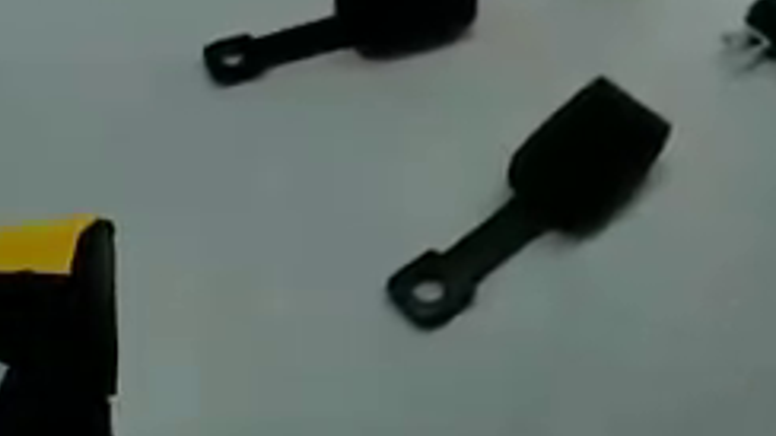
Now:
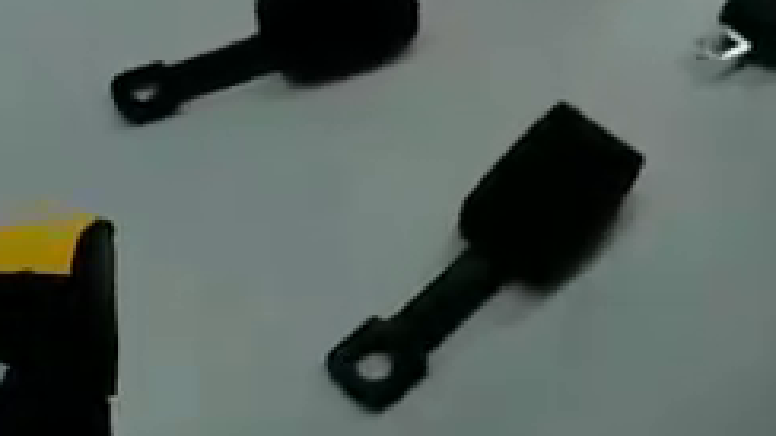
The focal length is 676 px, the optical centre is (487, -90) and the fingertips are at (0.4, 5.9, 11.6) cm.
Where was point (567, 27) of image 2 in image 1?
[608, 21]
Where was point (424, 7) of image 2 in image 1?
out of view
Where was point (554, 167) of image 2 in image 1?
[592, 131]
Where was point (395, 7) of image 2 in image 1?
out of view
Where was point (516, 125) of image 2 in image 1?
[560, 95]
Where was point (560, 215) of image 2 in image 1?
[594, 168]
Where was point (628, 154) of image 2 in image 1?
[657, 123]
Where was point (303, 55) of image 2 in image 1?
[374, 33]
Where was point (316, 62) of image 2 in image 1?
[386, 39]
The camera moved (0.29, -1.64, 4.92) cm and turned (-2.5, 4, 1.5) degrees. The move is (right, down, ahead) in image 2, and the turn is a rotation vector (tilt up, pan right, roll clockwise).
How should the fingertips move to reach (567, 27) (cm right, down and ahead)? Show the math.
Same point in image 1: (608, 21)
Lens distortion: small
Without the rotation = (608, 21) rotated by (2.5, -4, -1.5) degrees = (562, -13)
Shift in y = -13 - 27 = -40 px
Pixels from centre = -13 - (-90) = 77 px
Depth = (focal length * move down - pixels from centre * move ahead) / shift = (676 * (-1.64) - 77 * 4.92) / (-40) = (-1108.64 - 378.84) / (-40) = -1487.48 / (-40) = 37.2 cm
Right of the camera = (x - centre x) * depth / focal length = (567 - 487) * 37.2 / 676 = 4.4 cm
Down from the camera = (y - centre y) * depth / focal length = (27 - (-90)) * 37.2 / 676 = 6.4 cm
Offset = (right, down, depth) - fingertips = (4.4, 6.4, 37.2) - (0.4, 5.9, 11.6) = (4.0, 0.5, 25.6) cm
Would the fingertips close on that exact spot? no
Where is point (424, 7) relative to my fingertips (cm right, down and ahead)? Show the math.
Same point in image 1: out of view, so can't triangulate
Depth by eye ~ 37.3 cm
Right of the camera = (x - centre x) * depth / focal length = (424 - 487) * 37.3 / 676 = -3.5 cm
Down from the camera = (y - centre y) * depth / focal length = (7 - (-90)) * 37.3 / 676 = 5.4 cm
Offset = (right, down, depth) - fingertips = (-3.5, 5.4, 37.3) - (0.4, 5.9, 11.6) = (-3.9, -0.5, 25.7) cm
Would the fingertips close on that exact spot? no
